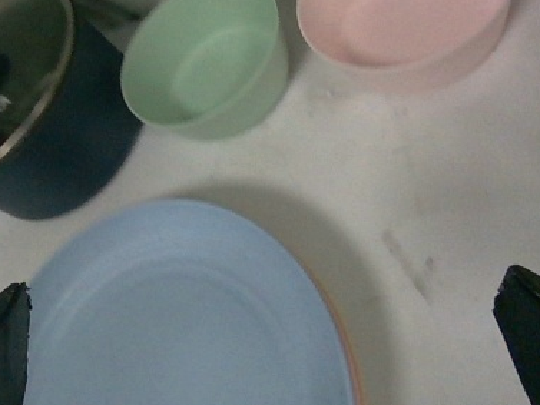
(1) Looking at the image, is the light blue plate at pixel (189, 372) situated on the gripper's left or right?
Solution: Left, no doubt.
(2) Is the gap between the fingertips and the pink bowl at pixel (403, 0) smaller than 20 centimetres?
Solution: no
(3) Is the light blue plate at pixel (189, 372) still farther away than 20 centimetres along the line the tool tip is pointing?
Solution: no
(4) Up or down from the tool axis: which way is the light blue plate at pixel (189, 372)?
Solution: You'd move down.
